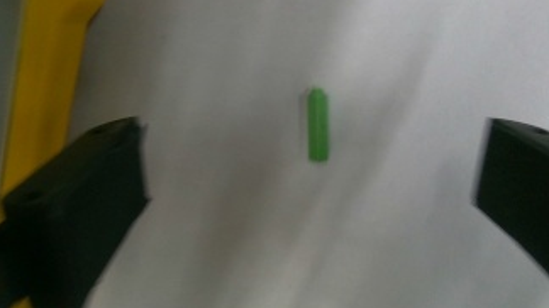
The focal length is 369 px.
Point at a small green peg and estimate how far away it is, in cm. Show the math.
Pixel: (317, 126)
Edges: (318, 89), (318, 162)
Size in the image = 162 - 89 = 73 px
True size: about 2.6 cm
Depth = focal length * true size / size in the image = 369 * 2.6 / 73 = 13.1 cm
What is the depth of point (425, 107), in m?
0.12
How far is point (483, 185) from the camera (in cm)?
9.4
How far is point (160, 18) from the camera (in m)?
0.13
